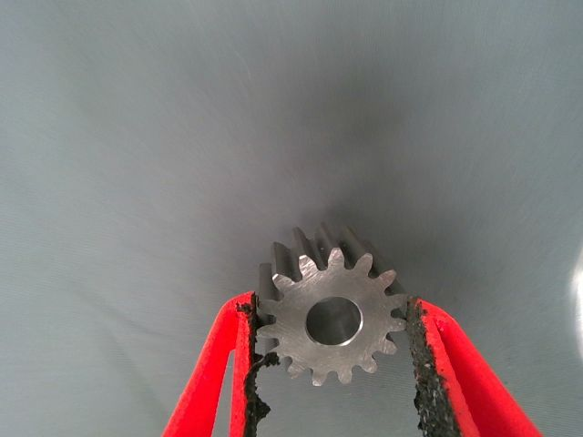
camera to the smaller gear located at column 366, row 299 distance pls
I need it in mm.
93 millimeters
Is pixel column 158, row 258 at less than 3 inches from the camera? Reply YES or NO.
NO
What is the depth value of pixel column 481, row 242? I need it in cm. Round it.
14 centimeters
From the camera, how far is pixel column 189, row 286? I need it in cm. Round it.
15 centimeters
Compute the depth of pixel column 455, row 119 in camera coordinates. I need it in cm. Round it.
13 centimeters
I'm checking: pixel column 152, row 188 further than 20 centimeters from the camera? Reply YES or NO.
NO
